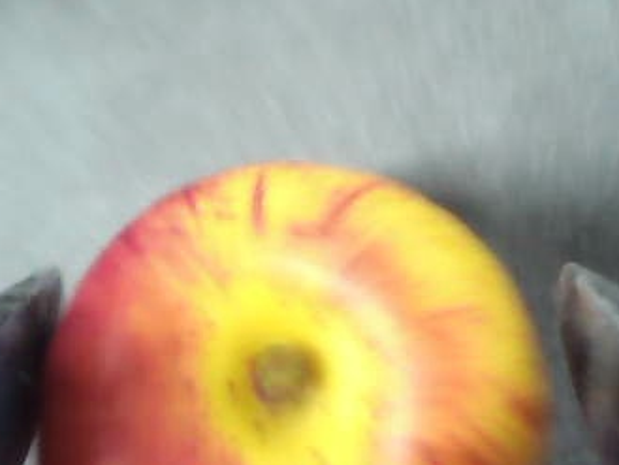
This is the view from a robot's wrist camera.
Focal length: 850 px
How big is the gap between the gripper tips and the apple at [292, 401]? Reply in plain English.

Roughly 4 cm.

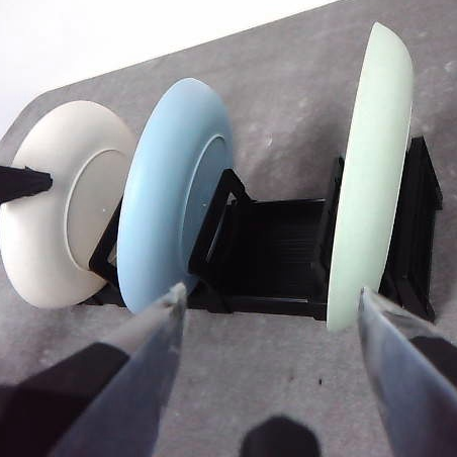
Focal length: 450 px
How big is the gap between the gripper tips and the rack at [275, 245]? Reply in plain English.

Roughly 30 cm.

